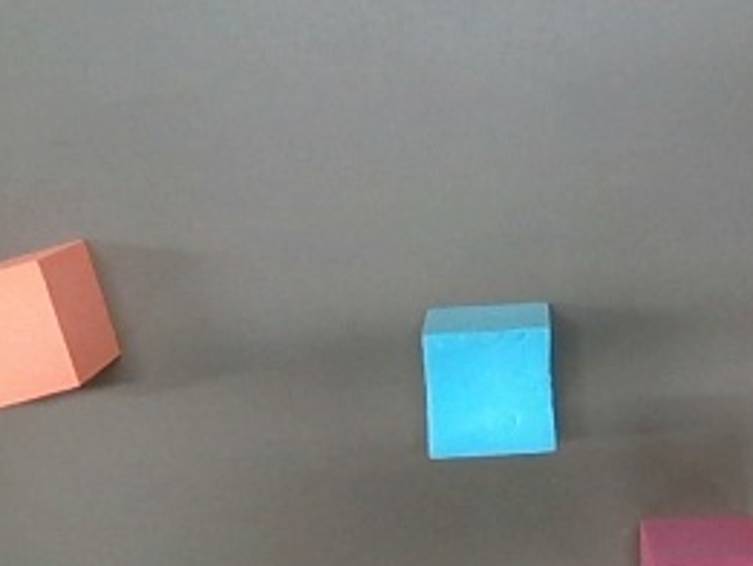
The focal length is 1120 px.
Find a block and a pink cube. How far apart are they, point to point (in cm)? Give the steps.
Block: pixel (21, 330), depth ≈ 51.3 cm
Pink cube: pixel (708, 564), depth ≈ 52.8 cm
Gap in the image plane ≈ 33.7 cm
Depth gap = 52.8 − 51.3 = 1.5 cm
Total distance = √(gap in the image plane² + depth gap²) = √(33.7² + 1.5²) = 33.7 cm
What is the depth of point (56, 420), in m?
0.583
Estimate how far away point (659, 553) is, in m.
0.542
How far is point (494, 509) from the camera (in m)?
0.588
